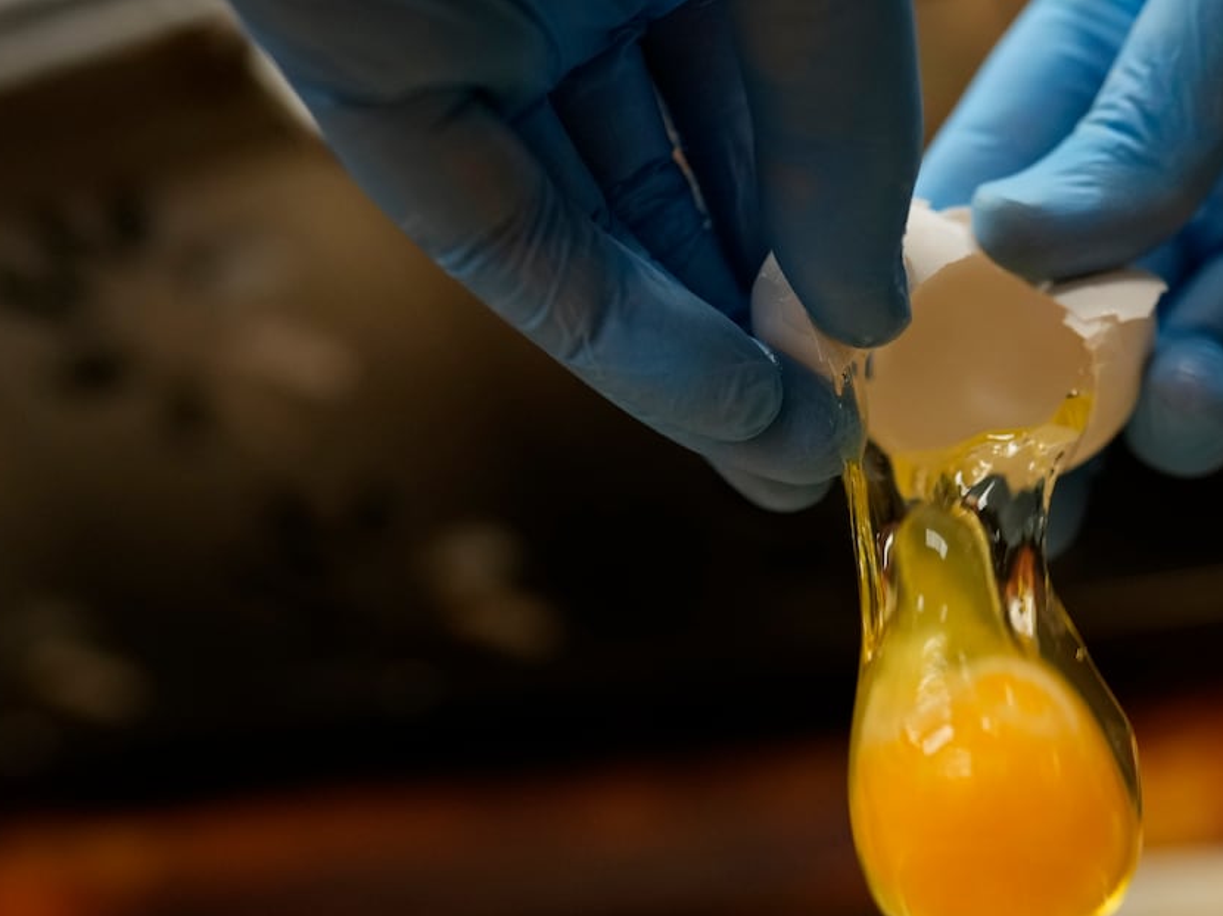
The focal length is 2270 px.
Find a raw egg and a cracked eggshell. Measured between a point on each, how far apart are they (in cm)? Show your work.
Raw egg: pixel (982, 600), depth ≈ 36.9 cm
Cracked eggshell: pixel (979, 343), depth ≈ 36.9 cm
Gap across the image ≈ 4.2 cm
Depth gap = 36.9 − 36.9 = 0.0 cm
Distance = √(gap across the image² + depth gap²) = √(4.2² + 0.0²) = 4.2 cm
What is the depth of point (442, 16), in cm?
31.8
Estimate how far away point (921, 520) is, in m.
0.373
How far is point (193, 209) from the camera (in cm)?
55.3
